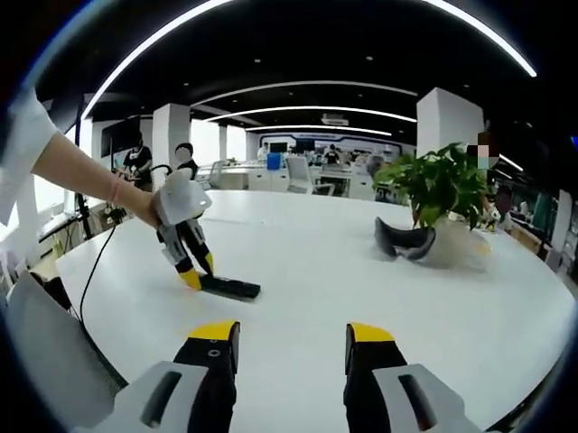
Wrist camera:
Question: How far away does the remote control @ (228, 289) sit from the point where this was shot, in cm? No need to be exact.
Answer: 31 centimeters

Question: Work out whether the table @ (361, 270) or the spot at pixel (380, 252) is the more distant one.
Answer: the spot at pixel (380, 252)

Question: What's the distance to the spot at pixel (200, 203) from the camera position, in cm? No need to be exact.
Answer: 26 centimeters

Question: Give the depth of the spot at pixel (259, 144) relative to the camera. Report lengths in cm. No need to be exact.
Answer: 510 centimeters

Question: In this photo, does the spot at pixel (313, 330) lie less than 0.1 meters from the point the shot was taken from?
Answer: no

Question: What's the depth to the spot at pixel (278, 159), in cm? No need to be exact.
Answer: 342 centimeters

